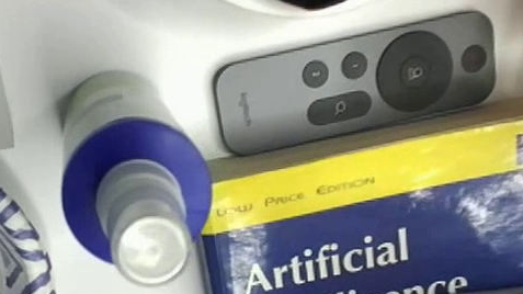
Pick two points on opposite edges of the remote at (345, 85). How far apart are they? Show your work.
Actual size ≈ 13.9 cm
Edge pixels: (217, 114), (492, 54)
Size in pixels = √((492 - 217)² + (114 - 54)²) = 281 px
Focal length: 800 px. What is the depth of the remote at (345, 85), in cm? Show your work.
Depth = focal length · actual size / size in pixels = 800 · 13.9 / 281 = 39.6 cm
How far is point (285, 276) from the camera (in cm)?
38.5
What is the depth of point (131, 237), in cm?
21.7
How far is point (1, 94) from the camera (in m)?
0.366
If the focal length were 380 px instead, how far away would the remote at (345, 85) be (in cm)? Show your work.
Depth = focal length · actual size / size in pixels = 380 · 13.9 / 281 = 18.8 cm
